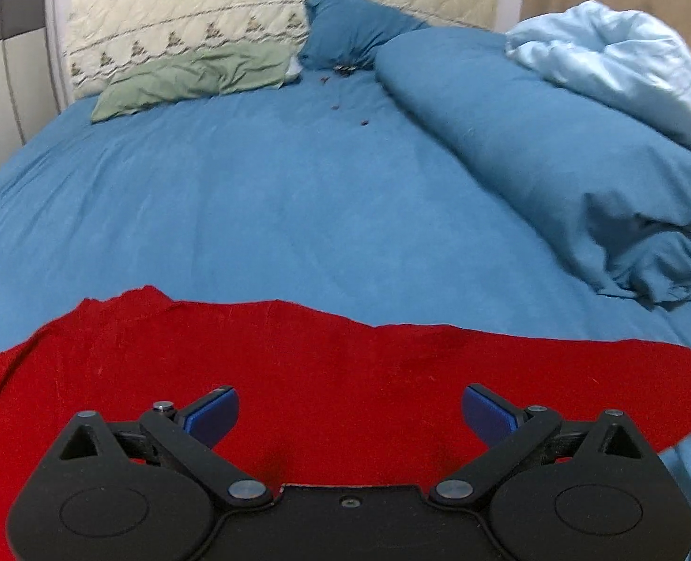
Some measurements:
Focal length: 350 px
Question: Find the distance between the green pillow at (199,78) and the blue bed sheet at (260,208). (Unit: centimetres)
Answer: 73.7 centimetres

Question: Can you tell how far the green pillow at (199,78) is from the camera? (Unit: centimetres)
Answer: 84.4 centimetres

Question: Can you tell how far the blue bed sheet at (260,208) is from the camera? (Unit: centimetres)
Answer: 42.3 centimetres

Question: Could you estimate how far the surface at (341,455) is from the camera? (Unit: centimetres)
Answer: 20.5 centimetres

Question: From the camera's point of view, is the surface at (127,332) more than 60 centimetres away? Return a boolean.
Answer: False

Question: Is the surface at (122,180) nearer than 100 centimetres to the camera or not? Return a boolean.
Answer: True

